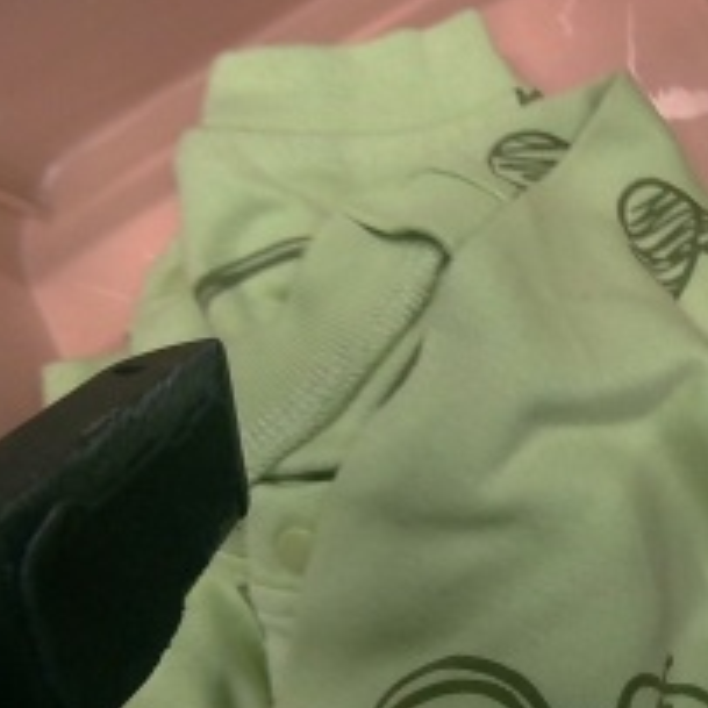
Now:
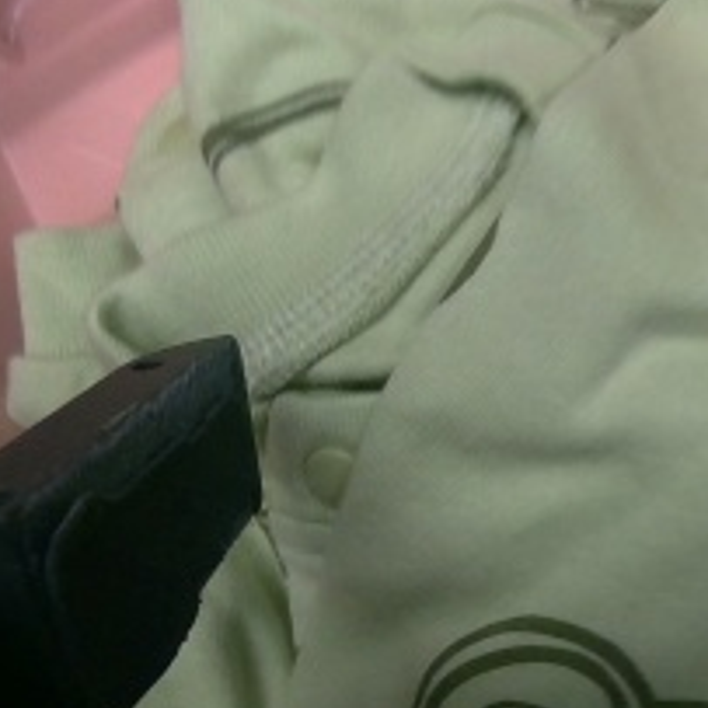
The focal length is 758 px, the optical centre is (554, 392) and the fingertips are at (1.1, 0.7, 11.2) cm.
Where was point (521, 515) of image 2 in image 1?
[446, 573]
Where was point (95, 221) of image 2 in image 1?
[110, 351]
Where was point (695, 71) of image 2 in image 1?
[585, 212]
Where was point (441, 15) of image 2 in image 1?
[383, 176]
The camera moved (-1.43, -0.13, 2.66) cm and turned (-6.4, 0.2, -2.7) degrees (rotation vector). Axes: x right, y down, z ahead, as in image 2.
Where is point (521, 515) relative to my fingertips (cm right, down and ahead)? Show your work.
Match in image 1: (446, 573)
Lens distortion: small
Corrected for the turn = (446, 573) rotated by (6.4, -0.2, 2.7) degrees = (439, 480)
Parallax in x = 439 - 521 = -82 px
Pixels from centre = 439 - 554 = -115 px
Depth = (focal length · move right - pixels from centre · move ahead) / parallax = (758 · (-1.43) - (-115) · 2.66) / (-82) = (-1083.94 - (-305.9)) / (-82) = -778.04 / (-82) = 9.5 cm
Right of the camera = (x - centre x) · depth / focal length = (521 - 554) · 9.5 / 758 = -0.4 cm
Down from the camera = (y - centre y) · depth / focal length = (515 - 392) · 9.5 / 758 = 1.5 cm
Offset = (right, down, depth) - fingertips = (-0.4, 1.5, 9.5) - (1.1, 0.7, 11.2) = (-1.5, 0.8, -1.7) cm
Would closing now pinch that exact spot? yes
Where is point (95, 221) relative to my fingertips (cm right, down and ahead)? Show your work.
Match in image 1: (110, 351)
Lens distortion: small, but the point shifts too little to triangulate reliably
Depth ≈ 14.6 cm
Right of the camera = (x - centre x) · depth / focal length = (95 - 554) · 14.6 / 758 = -8.8 cm
Down from the camera = (y - centre y) · depth / focal length = (221 - 392) · 14.6 / 758 = -3.3 cm
Offset = (right, down, depth) - fingertips = (-8.8, -3.3, 14.6) - (1.1, 0.7, 11.2) = (-9.9, -4.0, 3.4) cm
Would closing now pinch that exact spot? no
